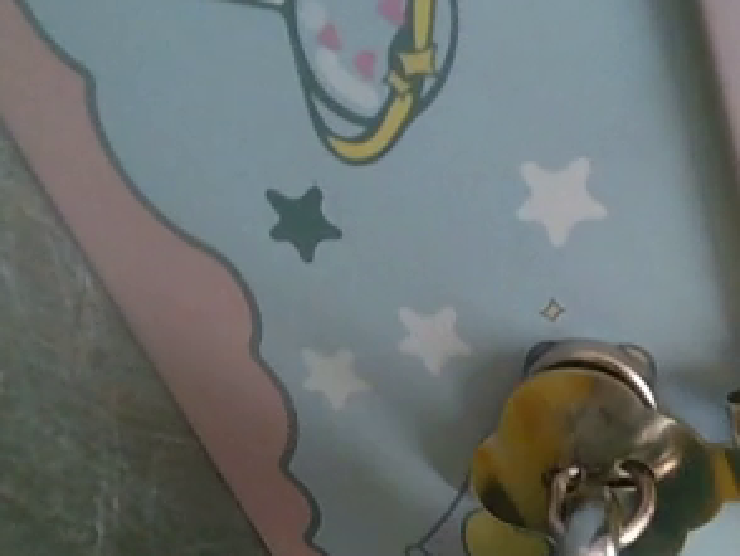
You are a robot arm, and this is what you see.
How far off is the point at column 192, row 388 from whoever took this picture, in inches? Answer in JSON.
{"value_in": 3.8}
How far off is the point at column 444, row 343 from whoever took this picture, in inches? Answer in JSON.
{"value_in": 3.3}
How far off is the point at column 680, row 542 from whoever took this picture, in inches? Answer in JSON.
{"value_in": 3.2}
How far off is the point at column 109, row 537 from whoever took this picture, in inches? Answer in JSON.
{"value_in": 3.6}
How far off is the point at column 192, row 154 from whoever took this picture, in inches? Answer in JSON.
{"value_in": 3.2}
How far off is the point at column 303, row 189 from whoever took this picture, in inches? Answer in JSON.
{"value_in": 3.1}
